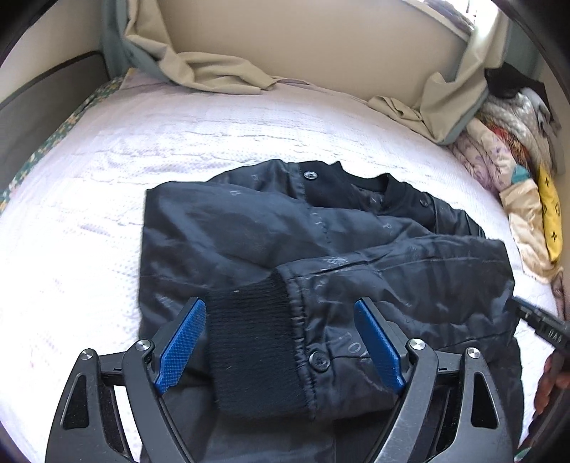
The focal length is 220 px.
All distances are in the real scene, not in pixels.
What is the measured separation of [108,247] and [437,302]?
0.349 m

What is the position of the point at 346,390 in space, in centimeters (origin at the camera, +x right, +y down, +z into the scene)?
(4.3, 9.6, 11.3)

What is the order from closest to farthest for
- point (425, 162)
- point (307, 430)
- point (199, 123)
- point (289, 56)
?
point (307, 430) → point (199, 123) → point (425, 162) → point (289, 56)

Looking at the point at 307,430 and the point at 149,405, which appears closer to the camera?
the point at 149,405

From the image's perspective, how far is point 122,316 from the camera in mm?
158

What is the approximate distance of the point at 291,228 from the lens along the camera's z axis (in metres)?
0.189

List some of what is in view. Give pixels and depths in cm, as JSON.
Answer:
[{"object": "knit cuff", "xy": [254, 342], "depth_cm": 12.4}]

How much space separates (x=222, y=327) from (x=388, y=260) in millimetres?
144

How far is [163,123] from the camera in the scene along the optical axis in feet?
1.195

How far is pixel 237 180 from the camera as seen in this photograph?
0.760 feet

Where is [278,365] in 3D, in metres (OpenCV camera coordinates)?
(0.000, 0.075, 0.118)

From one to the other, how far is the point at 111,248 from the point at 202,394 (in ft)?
0.629

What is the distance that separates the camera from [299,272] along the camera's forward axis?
150 millimetres

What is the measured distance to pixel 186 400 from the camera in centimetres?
10.7

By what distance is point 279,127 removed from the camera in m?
0.390

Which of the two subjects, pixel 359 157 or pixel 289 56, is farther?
pixel 289 56

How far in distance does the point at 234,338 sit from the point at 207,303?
29mm

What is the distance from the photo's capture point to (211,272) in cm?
14.6
